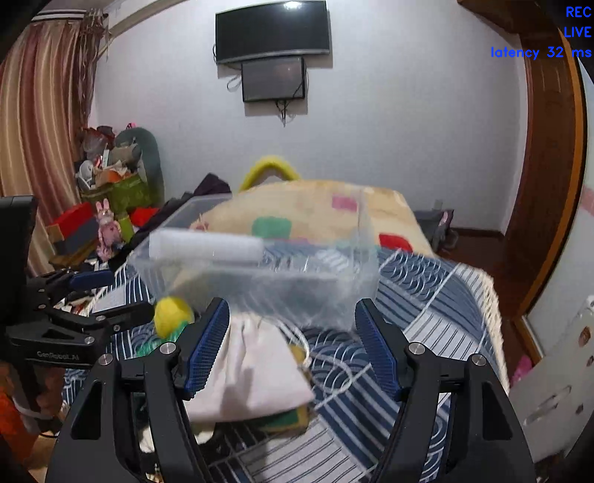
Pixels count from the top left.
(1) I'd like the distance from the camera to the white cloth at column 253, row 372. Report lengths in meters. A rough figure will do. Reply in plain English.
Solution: Around 0.13 m.
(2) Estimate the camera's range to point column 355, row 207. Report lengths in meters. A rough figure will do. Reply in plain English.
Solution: Its depth is about 0.28 m.
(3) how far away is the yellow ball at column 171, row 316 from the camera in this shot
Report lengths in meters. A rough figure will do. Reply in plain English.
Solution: Somewhere near 0.19 m.
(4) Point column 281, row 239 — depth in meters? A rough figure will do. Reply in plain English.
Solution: That's 0.33 m.
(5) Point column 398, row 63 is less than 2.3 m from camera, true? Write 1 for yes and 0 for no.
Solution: 1
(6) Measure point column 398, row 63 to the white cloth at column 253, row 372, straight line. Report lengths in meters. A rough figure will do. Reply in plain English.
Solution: Approximately 1.67 m.
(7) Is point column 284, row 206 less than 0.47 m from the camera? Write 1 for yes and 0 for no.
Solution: 1
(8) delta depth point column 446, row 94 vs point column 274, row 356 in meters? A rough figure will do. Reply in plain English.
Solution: Estimated 0.88 m.
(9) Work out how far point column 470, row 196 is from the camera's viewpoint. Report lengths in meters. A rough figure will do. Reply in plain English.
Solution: 1.38 m, roughly.
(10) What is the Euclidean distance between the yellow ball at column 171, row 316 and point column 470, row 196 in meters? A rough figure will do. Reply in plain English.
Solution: That's roughly 2.01 m.
